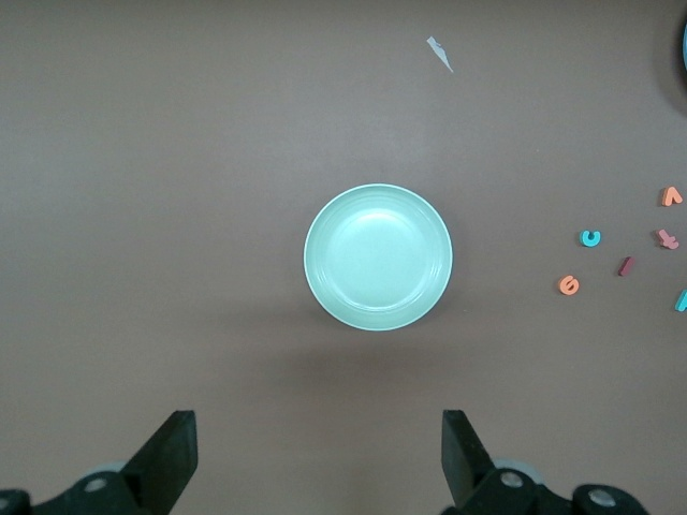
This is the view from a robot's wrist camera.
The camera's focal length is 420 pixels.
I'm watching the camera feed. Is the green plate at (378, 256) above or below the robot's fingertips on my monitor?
The green plate at (378, 256) appears above the robot's fingertips in the picture.
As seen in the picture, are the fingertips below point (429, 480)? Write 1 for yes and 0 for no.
0.
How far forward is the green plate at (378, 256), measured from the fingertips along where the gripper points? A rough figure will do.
0.41 metres along the approach axis.
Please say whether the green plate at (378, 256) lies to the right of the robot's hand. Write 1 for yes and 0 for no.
1
